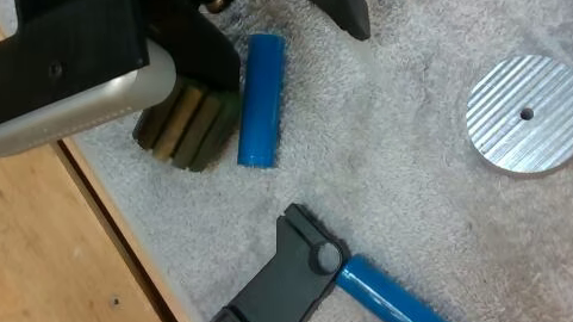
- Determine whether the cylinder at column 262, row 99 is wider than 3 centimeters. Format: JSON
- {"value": false}
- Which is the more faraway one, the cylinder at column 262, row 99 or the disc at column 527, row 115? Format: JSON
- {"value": "cylinder"}
